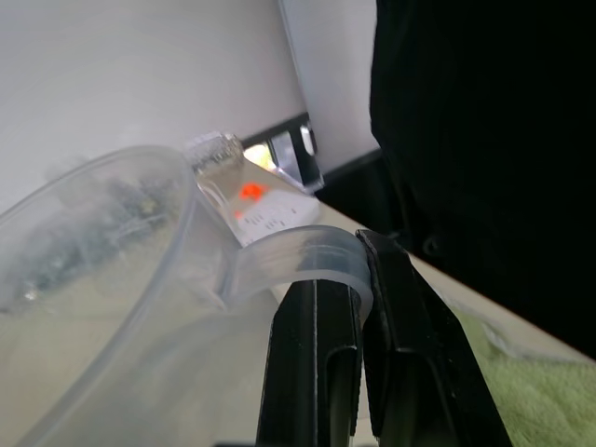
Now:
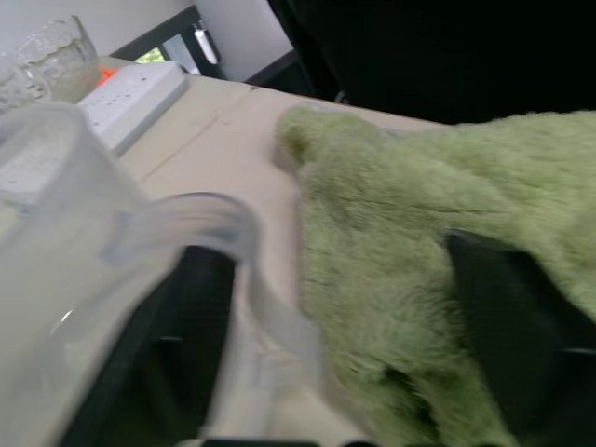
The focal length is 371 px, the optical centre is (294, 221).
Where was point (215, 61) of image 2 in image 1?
[312, 153]
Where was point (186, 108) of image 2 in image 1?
hidden
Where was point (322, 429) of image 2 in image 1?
out of view
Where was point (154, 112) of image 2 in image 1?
hidden
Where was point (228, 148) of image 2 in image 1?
hidden
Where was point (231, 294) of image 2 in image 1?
on the gripper
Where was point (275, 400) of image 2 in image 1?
out of view
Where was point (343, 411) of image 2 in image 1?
out of view
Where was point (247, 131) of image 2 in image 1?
hidden
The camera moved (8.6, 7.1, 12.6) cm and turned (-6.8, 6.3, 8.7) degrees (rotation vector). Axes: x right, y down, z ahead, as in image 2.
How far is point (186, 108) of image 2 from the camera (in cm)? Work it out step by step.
Same point in image 1: hidden, so can't triangulate
Estimated depth ≈ 34.2 cm
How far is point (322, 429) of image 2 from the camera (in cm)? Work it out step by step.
Same point in image 1: out of view, so can't triangulate
Estimated depth ≈ 12.3 cm
